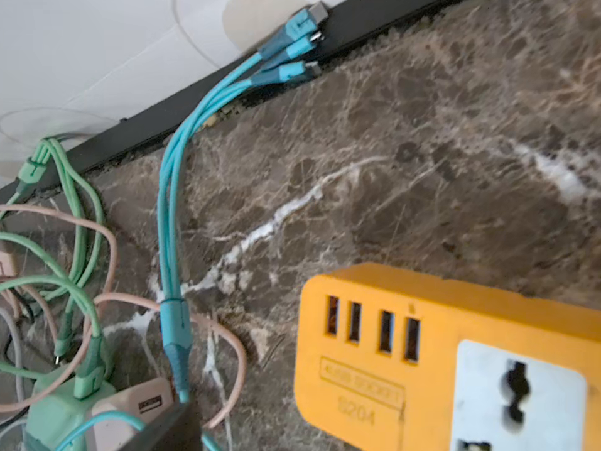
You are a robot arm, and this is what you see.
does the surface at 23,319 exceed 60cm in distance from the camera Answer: No
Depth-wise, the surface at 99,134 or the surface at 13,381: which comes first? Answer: The surface at 99,134
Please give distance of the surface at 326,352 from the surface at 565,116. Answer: ~10.9cm
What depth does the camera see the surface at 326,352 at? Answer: ~15.2cm
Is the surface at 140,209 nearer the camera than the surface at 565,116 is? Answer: No
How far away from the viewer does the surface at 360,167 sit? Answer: ~17.3cm
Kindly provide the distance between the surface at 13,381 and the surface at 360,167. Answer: ~39.2cm
